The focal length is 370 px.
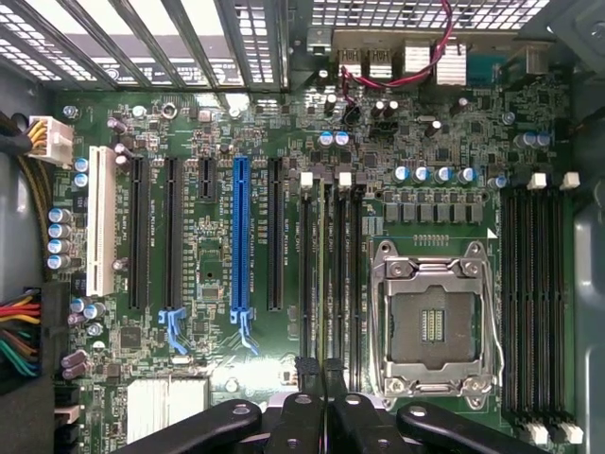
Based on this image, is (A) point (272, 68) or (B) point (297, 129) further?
(B) point (297, 129)

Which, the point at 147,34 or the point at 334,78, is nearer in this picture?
the point at 147,34

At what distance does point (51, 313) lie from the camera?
0.669 ft

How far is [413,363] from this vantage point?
0.728 feet

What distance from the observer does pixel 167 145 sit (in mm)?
226

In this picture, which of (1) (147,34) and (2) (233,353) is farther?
(2) (233,353)

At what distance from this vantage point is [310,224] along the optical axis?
0.740ft

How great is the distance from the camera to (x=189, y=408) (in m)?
0.216

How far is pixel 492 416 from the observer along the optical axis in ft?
0.741

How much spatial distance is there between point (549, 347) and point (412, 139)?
0.505 feet

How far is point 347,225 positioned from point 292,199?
1.45 inches

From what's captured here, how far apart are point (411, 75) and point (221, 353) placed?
0.640 ft

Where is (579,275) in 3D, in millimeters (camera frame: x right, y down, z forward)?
(172, 28, 228)

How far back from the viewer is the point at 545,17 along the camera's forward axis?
0.183m

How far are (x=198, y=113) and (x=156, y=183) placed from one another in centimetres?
5.0

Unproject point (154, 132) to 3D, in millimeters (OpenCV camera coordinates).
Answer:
(-90, -60, 226)

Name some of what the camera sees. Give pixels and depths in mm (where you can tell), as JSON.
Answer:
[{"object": "empty CPU socket", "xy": [431, 321], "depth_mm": 224}, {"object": "ram", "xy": [321, 274]}]

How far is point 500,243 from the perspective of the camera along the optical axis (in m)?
0.229
